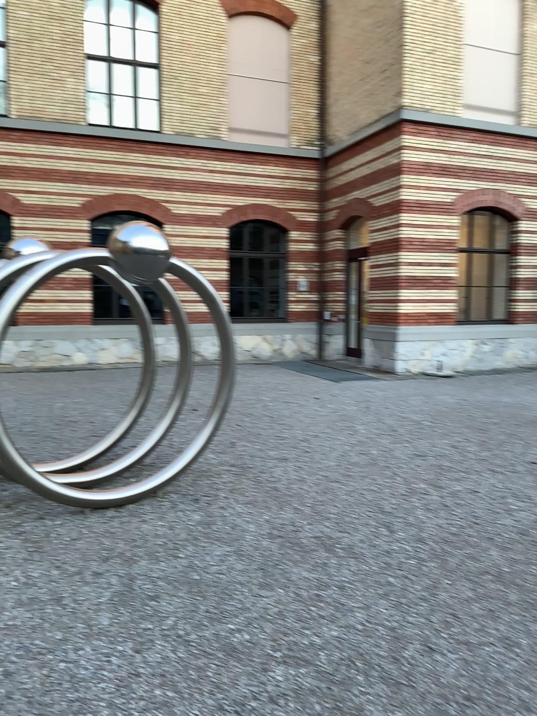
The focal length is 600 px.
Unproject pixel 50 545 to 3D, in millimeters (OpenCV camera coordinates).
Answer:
(-1392, 1253, 3818)

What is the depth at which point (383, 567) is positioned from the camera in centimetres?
356

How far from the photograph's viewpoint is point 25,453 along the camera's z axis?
4.96 metres

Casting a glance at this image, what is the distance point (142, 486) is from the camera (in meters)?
4.79

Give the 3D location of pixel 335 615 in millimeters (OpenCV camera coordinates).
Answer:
(348, 1351, 3031)

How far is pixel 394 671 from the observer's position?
2600mm

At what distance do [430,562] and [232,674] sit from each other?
1.58 metres

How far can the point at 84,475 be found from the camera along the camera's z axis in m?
4.83

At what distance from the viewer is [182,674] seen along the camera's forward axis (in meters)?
2.56

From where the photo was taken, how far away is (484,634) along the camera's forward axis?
288cm

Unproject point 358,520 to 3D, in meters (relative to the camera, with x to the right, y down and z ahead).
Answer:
(0.65, 1.22, 4.28)

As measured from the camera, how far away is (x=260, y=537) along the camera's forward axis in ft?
13.1

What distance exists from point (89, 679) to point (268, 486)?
2.54 meters

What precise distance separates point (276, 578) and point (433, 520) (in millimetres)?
1436

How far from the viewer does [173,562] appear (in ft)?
11.8
